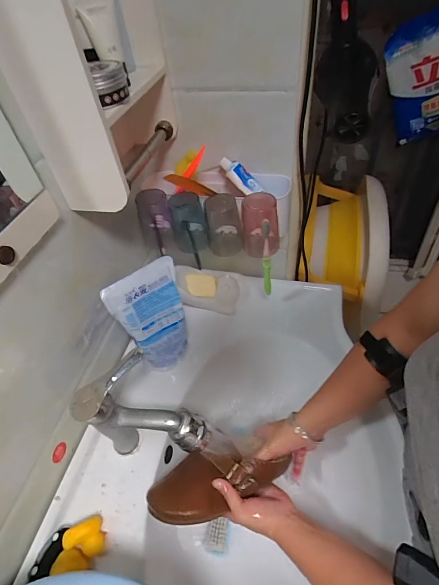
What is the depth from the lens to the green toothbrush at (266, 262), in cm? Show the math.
Opposite edges: (265, 219), (267, 295)
Physical span across the view ≈ 14.0 cm
Span in the image = √((267 - 265)² + (295 - 219)²) = 76 px
Focal length ≈ 340 px
Depth = focal length · physical span / span in the image = 340 · 14.0 / 76 = 62.6 cm
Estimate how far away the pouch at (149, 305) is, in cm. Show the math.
Opposite edges: (130, 274), (179, 360)
Physical span across the view ≈ 17.3 cm
Span in the image = √((179 - 130)² + (360 - 274)²) = 99 px
Depth = focal length · physical span / span in the image = 340 · 17.3 / 99 = 59.4 cm
